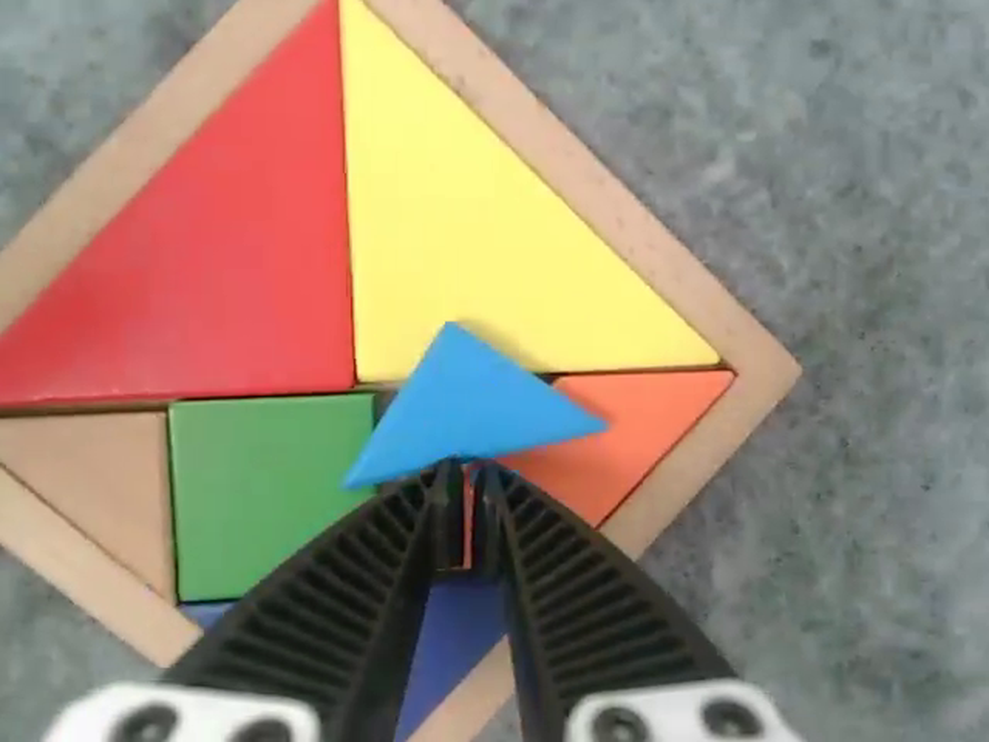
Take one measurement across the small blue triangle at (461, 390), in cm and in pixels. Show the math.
Real size ≈ 2.6 cm
Opposite edges: (446, 323), (476, 458)
Apparent size = √((476 − 446)² + (458 − 323)²) = 138 px
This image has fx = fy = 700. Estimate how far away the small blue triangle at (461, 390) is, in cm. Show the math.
Depth = focal length × real size / apparent size = 700 × 2.6 / 138 = 13.2 cm
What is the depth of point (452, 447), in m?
0.132
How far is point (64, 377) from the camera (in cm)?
12.6
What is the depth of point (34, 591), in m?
0.135
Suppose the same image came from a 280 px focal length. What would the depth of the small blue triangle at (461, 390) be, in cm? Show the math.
Depth = focal length × real size / apparent size = 280 × 2.6 / 138 = 5.3 cm
